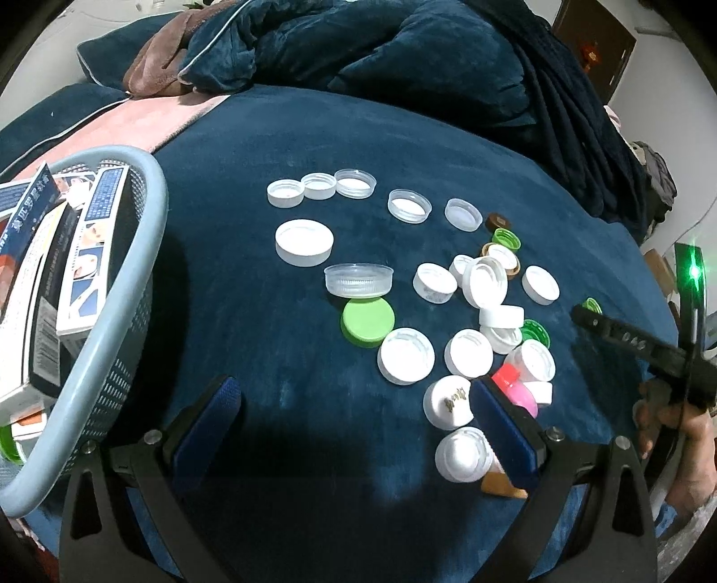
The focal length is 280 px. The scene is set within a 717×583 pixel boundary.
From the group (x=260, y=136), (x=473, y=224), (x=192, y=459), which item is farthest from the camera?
(x=260, y=136)

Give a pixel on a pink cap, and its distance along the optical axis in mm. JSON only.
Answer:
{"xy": [522, 397], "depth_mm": 125}

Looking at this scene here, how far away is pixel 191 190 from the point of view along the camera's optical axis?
0.216 meters

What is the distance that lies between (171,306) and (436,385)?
0.536 feet

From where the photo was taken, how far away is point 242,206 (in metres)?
0.212

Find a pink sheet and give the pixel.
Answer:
[148,121]

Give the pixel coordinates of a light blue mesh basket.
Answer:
[135,251]

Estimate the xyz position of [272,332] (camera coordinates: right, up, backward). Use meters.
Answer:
(-0.048, -0.019, -0.150)

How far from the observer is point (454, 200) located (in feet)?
0.872

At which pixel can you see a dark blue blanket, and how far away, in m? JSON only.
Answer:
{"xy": [278, 404], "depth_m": 0.128}

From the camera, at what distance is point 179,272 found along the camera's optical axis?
0.523 feet

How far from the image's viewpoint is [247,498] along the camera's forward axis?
0.096m

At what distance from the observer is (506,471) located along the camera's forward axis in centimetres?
6.9

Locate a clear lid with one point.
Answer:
(359,280)

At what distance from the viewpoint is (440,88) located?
42.6cm

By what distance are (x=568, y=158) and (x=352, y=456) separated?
0.686 metres

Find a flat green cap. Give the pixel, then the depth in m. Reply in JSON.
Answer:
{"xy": [368, 322], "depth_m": 0.152}

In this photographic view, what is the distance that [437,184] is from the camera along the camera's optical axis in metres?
0.300

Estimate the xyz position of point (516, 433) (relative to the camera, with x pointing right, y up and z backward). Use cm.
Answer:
(4.9, -4.2, -6.8)

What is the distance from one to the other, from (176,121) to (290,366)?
0.464 metres

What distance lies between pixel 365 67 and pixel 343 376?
61.0 cm

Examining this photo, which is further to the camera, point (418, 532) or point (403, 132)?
point (403, 132)

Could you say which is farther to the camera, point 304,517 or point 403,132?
point 403,132
